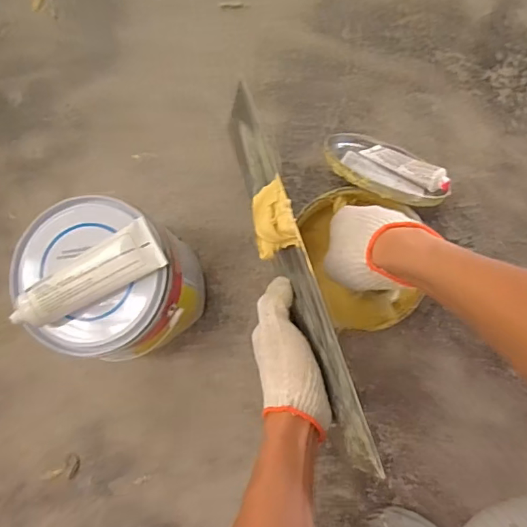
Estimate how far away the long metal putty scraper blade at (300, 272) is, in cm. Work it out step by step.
Edges: (237, 87), (372, 475)
True size: about 35.0 cm
Size in pixels = sqrt((372 - 237)^2 + (475 - 87)^2) = 411 px
Focal length: about 490 px
Distance from the camera = focal length * true size / size in pixels = 490 * 35.0 / 411 = 41.7 cm
